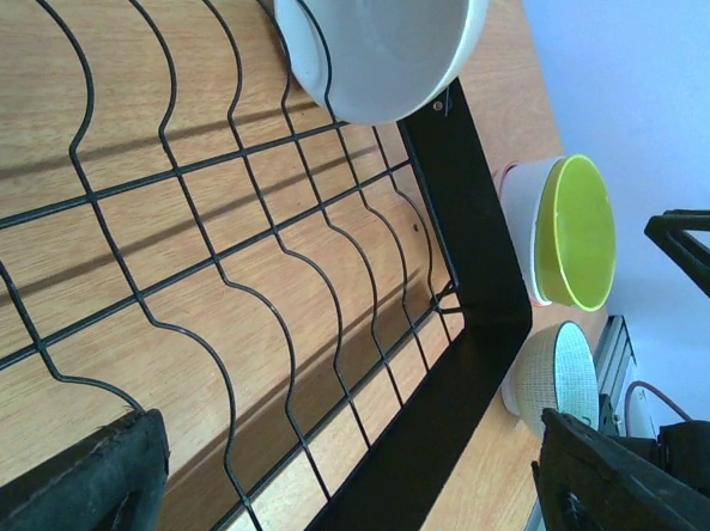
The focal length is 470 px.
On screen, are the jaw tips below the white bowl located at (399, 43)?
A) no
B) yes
B
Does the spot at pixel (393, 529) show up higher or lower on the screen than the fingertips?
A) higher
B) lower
B
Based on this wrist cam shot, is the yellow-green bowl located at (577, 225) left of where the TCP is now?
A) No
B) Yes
A
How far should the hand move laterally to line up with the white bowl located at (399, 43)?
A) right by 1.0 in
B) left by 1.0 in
A
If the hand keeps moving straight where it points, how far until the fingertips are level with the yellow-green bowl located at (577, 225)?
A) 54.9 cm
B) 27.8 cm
B
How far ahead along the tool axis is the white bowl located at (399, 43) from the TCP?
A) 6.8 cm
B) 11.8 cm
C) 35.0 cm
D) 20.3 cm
D
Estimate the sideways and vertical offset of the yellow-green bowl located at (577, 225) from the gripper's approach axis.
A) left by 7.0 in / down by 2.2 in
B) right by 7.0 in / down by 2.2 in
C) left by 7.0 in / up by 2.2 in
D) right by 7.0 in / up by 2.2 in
B
